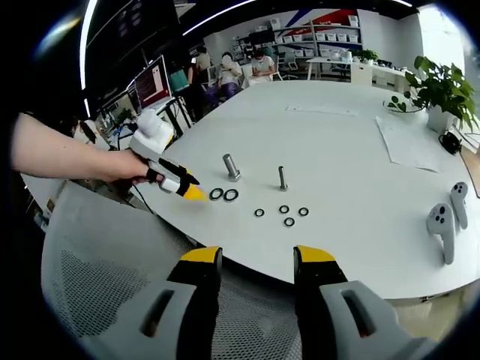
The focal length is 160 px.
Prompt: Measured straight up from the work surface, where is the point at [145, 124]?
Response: 220 mm

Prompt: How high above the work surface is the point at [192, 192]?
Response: 64 mm

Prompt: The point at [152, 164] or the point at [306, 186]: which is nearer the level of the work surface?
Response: the point at [306, 186]

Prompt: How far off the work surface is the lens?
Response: 256 mm

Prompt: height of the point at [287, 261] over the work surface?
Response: 0 mm

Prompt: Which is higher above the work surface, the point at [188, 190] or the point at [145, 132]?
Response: the point at [145, 132]

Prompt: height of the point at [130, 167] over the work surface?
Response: 175 mm

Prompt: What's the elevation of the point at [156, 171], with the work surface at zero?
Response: 140 mm

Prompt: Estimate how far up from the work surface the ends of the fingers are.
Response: 128 mm

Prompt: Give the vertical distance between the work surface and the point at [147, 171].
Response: 150 mm

